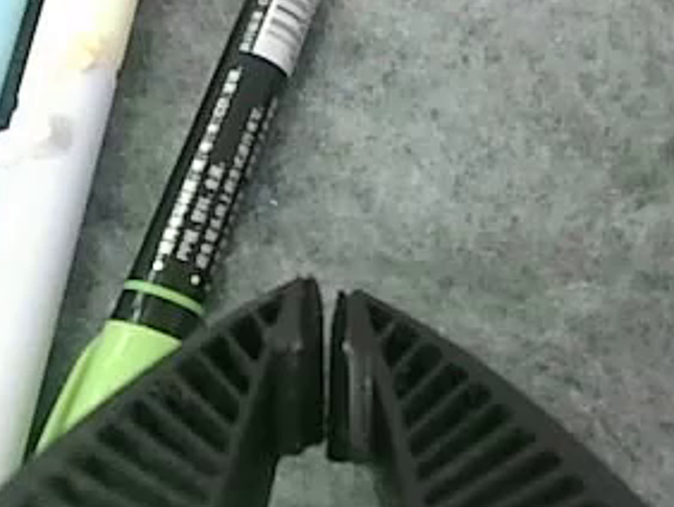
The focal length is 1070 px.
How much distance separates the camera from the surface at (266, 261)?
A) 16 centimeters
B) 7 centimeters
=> A)
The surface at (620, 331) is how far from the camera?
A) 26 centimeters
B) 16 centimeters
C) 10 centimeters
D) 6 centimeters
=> B)
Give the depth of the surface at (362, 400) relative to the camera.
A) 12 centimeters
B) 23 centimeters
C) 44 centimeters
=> A)
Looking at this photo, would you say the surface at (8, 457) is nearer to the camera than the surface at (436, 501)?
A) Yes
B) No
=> B)
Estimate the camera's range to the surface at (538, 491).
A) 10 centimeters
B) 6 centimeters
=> A)
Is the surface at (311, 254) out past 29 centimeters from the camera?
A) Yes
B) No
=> B)
